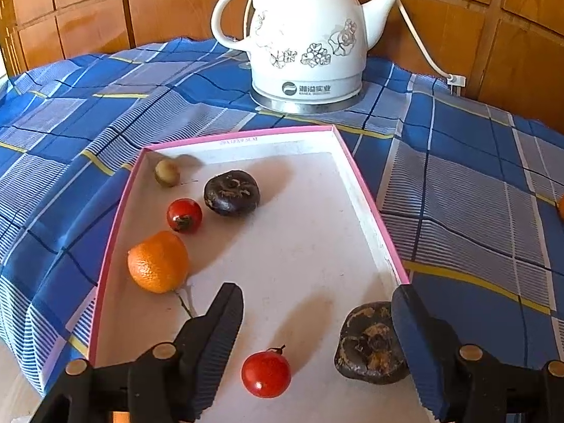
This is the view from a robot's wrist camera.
Prompt: Along the image's horizontal, which way should someone push the small brown fruit at <167, 172> to move it toward the white ceramic kettle, left or right?
Response: right

Prompt: Poking the pink-rimmed white tray at <369, 203> so it moves away from the image's vertical centre line: right or left side?
Response: left

Prompt: If the photo were rotated 90 degrees clockwise, which would be further left: the small brown fruit at <167, 172> or the white ceramic kettle?
Response: the small brown fruit

Prompt: Assuming the dark wrinkled fruit at <371, 352> and the white ceramic kettle were identical in real size, which would cover fewer pixels, the white ceramic kettle or the dark wrinkled fruit at <371, 352>?
Response: the white ceramic kettle

Prompt: If x were measured leftward from the right edge, which of the dark wrinkled fruit at <371, 352> and the image centre would have the higher x, the object or the centre?
Response: the centre

Prompt: Counting items across the picture from one side, which side, left or right, should you count from for the dark wrinkled fruit at <371, 352> to be counted after the small brown fruit at <167, 172>?
Response: left

